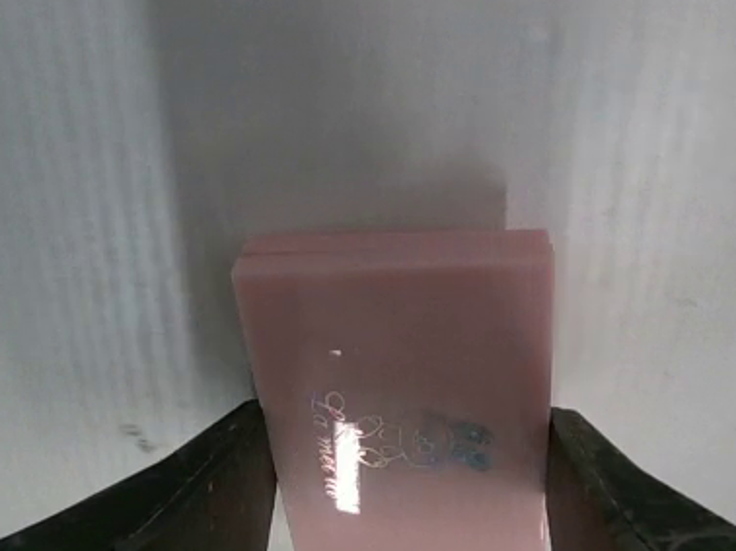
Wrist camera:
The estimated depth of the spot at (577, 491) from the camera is 10.8 cm.
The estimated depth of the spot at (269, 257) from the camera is 13.0 cm.
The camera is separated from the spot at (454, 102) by 12.9 cm.
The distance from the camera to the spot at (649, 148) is 13.5 cm.
